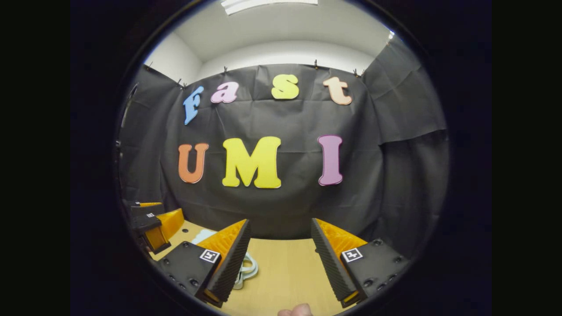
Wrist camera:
Q: Calculate the distance from pixel (281, 115) to the wall near (281, 215). In centimeters, please. Roughly is fine. Reply in plain English.
A: Roughly 70 cm in a straight line.
Q: Quick one: depth of pixel (281, 115)? In centimeters, please. Roughly is fine. Reply in plain English.
A: The depth is 84 cm.
Q: How far away from the viewer does the wall near (281, 215) sit? In centimeters, please. Roughly is fine. Reply in plain English.
A: That's 75 cm.
Q: Let me know the depth of pixel (337, 75). In centimeters, please. Roughly is fine. Reply in plain English.
A: Somewhere near 93 cm.
Q: Is pixel (380, 134) out past 210 cm from the camera? Reply YES or NO.
A: NO
Q: distance camera pixel (217, 115)
In centimeters, please. Roughly is fine. Reply in plain English.
A: Its depth is about 91 cm.
Q: Please report the distance between the lens and pixel (245, 116). In centimeters, please. Roughly is fine. Reply in plain English.
A: It's about 85 cm away.
